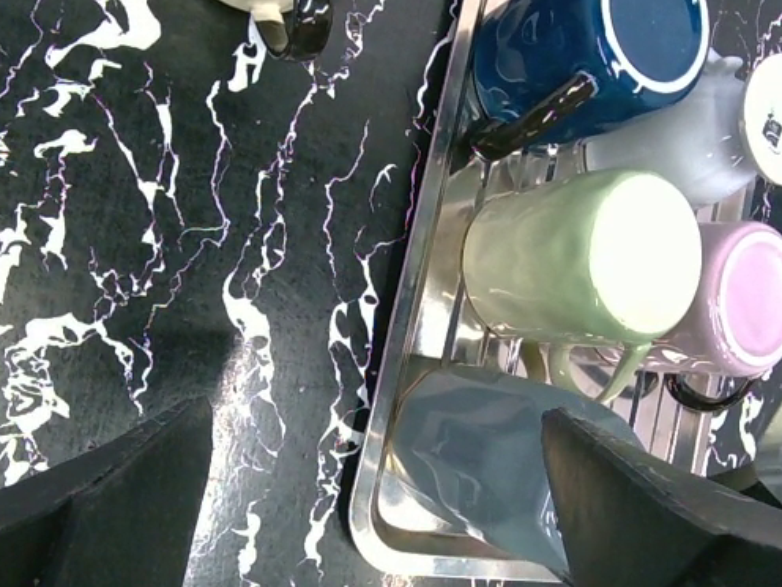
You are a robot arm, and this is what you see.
(1) A mislabeled point sits on the purple mug at pixel (x=738, y=327) although it was supposed to mark the dark blue mug at pixel (x=601, y=44). Is the mistake an offset to the left or right?
Solution: Right.
(2) Assuming the lens faces north, is the purple mug at pixel (x=738, y=327) east or west of the dark blue mug at pixel (x=601, y=44)?
Solution: East.
(3) Treating the picture as a map oriented with south at the top, which is further south: the purple mug at pixel (x=738, y=327) or the dark blue mug at pixel (x=601, y=44)?
Solution: The dark blue mug.
